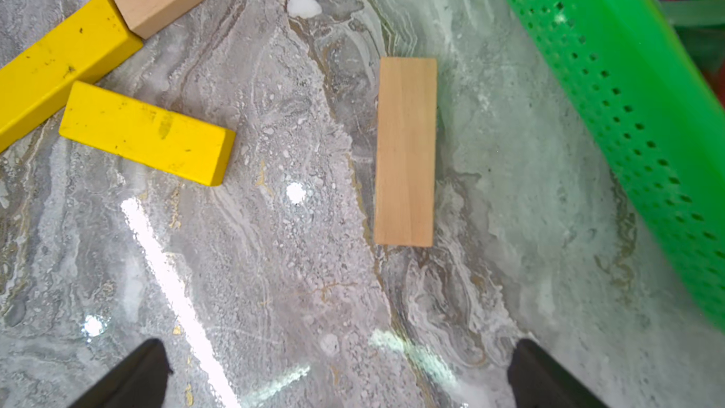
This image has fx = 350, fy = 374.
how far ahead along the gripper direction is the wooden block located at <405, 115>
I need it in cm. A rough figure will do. 11 centimeters in the pointing direction.
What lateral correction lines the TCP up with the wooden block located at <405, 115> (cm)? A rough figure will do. 3 centimeters right, roughly.
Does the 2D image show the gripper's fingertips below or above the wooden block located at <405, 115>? In the 2D image, the gripper's fingertips are below the wooden block located at <405, 115>.
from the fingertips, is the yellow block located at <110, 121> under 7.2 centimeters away no
